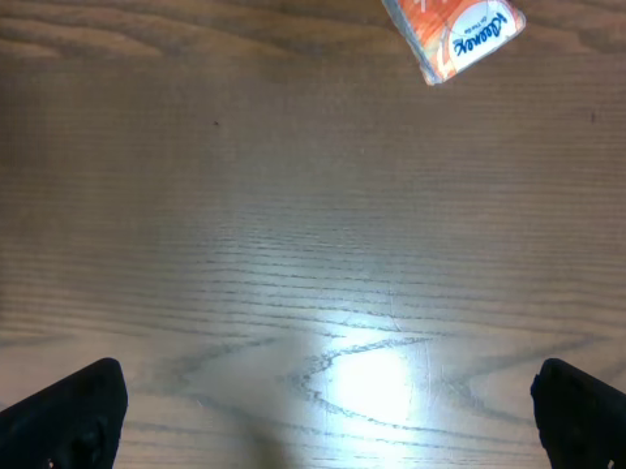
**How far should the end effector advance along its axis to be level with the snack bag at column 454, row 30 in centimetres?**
16.6 cm

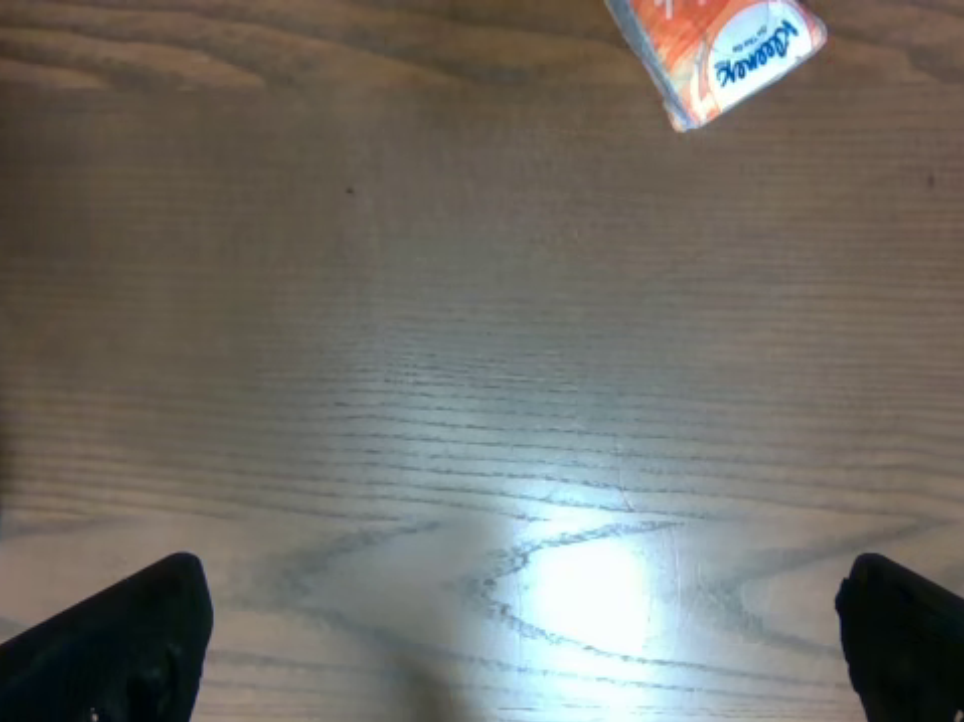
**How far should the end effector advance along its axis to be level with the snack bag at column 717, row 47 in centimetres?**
16.6 cm

